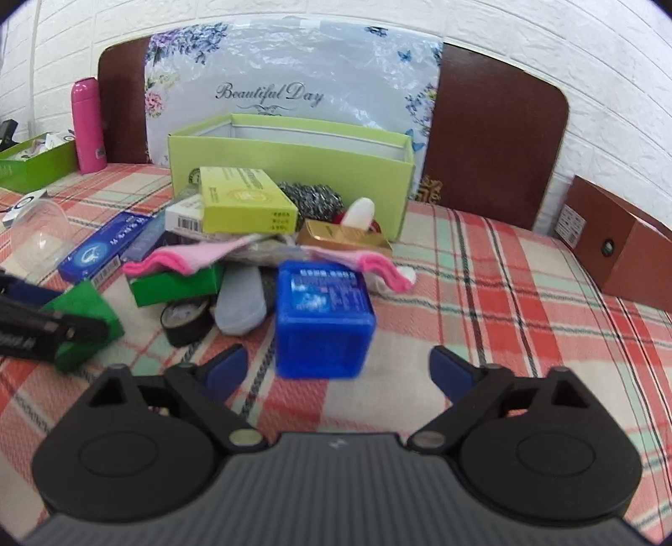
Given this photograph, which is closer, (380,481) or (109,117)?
(380,481)

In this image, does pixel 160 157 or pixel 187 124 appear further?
pixel 160 157

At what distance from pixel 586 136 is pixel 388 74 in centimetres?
33.8

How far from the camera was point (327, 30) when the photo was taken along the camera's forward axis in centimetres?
33.4

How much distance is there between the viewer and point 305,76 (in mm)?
375

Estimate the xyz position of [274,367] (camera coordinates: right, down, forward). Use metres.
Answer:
(-0.039, 0.060, 0.188)

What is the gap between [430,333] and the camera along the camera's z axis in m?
0.23

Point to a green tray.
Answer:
(34,164)

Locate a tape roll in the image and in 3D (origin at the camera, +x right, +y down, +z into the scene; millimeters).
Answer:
[187,319], at (-96, 31, 183)

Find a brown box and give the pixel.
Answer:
[622,260]

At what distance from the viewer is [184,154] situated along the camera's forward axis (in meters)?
0.31

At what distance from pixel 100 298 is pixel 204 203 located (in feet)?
0.35

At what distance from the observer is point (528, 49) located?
30.4cm

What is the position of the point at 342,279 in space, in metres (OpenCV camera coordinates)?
(0.003, 0.005, 0.183)

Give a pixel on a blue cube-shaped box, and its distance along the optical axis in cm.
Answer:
[324,319], 15.6 cm

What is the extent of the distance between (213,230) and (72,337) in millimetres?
116

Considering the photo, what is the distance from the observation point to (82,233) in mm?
276

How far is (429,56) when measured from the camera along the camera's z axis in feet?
1.09

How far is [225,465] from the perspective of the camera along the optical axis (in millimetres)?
47

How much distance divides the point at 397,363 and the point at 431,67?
0.37 meters

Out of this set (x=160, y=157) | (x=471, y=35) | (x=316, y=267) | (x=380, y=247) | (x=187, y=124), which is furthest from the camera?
(x=160, y=157)
